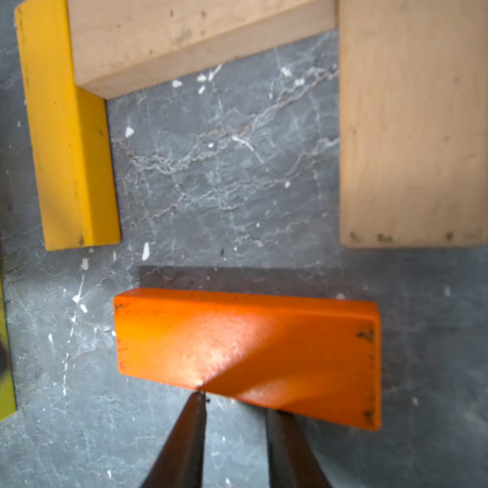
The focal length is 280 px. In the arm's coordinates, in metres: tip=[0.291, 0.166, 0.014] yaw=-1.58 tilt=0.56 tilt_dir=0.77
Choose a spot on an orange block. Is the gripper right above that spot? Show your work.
Orange block: pixel (248, 356)
Where the gripper would land: (248, 394)
Gap right in the image ≈ 0.007 m
Gap up in the image ≈ 0.021 m
Image right, in the arm's axes = (cos(yaw), sin(yaw)) = (cos(-1.58), sin(-1.58)) = (-0.009, -1.000)
Image up, in the arm's axes = (-sin(yaw), cos(yaw)) = (1.000, -0.009)
Move = gap right × image right + gap up × image up = 0.007 × (-0.009, -1.000) + 0.021 × (1.000, -0.009) = (0.021, -0.007) m
Target = tip + move = (0.291, 0.166) + (0.021, -0.007) = (0.312, 0.159) m
Length of the move = √(0.021² + (-0.007)²) = 0.022 m
Lined up (within 0.02 m)? 0.022 ≥ 0.02, so no
